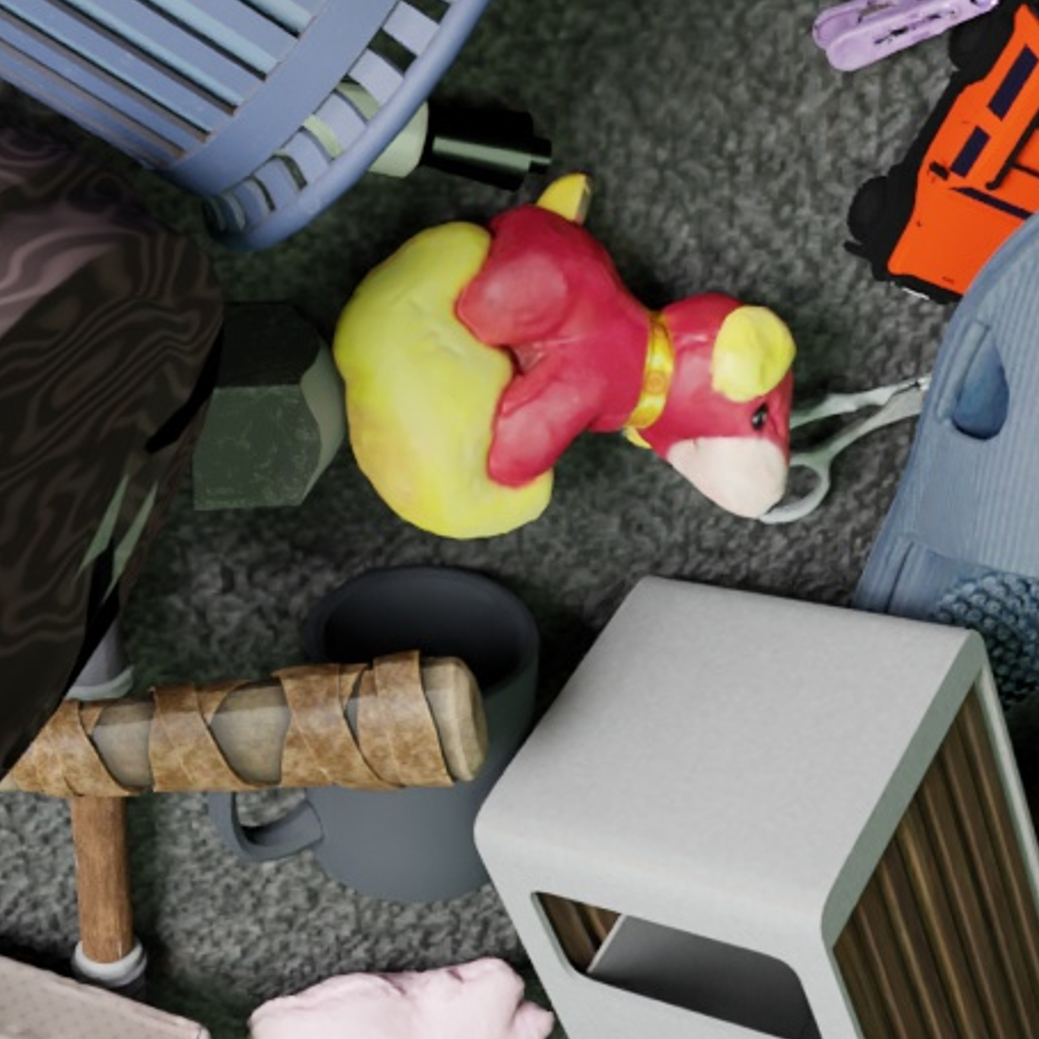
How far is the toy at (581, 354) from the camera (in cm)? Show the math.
Edges: (334, 357), (796, 357)
True size ≈ 13.3 cm
Size in pixels = 796 - 334 = 462 px
Focal length ≈ 2100 px
Distance = focal length · true size / size in pixels = 2100 · 13.3 / 462 = 60.5 cm
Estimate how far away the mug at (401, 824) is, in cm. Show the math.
Edges: (450, 566), (354, 892)
True size ≈ 10.5 cm
Size in pixels = √((450 - 354)² + (892 - 566)²) = 340 px
Distance = focal length · true size / size in pixels = 2100 · 10.5 / 340 = 64.9 cm
